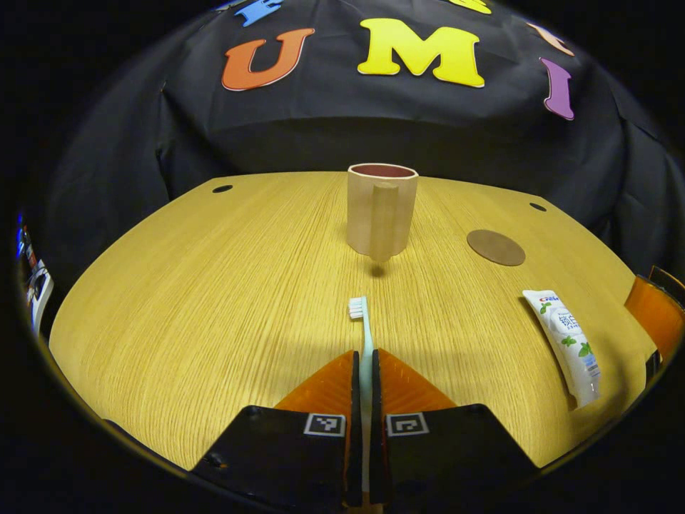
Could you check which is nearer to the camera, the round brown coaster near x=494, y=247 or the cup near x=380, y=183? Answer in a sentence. In the comparison between the round brown coaster near x=494, y=247 and the cup near x=380, y=183, the closer to the camera is the cup.
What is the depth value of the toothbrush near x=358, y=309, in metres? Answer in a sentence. The range from the camera to the toothbrush near x=358, y=309 is 0.182 m.
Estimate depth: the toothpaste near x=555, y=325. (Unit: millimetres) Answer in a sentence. Looking through the camera, the toothpaste near x=555, y=325 is about 141 mm away.
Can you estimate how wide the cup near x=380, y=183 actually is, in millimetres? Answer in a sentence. The cup near x=380, y=183 has a width of 65 mm.
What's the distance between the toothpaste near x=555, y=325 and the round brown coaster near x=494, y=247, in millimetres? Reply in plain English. Straight-line distance, the toothpaste near x=555, y=325 to the round brown coaster near x=494, y=247: 164 mm.
